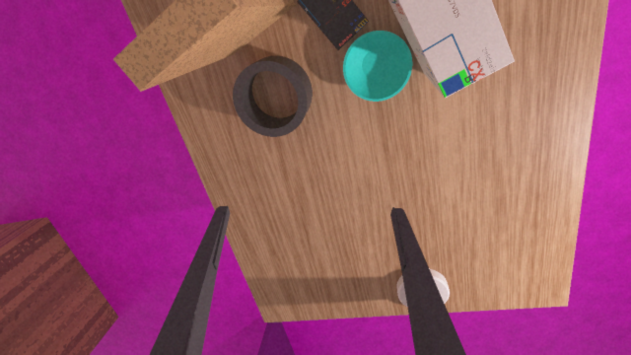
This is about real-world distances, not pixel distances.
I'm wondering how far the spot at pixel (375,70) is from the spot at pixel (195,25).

0.261 m

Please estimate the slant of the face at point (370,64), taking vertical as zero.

90 degrees

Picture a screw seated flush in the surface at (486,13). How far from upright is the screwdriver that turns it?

0 degrees

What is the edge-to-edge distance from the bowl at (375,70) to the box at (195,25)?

0.085 m

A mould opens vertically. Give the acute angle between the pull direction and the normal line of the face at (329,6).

0 degrees

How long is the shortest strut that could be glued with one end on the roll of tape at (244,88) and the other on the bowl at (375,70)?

0.050 m

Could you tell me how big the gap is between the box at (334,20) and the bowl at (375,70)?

0.013 m

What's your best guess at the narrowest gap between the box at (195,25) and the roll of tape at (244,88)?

0.025 m

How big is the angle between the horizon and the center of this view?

61 degrees

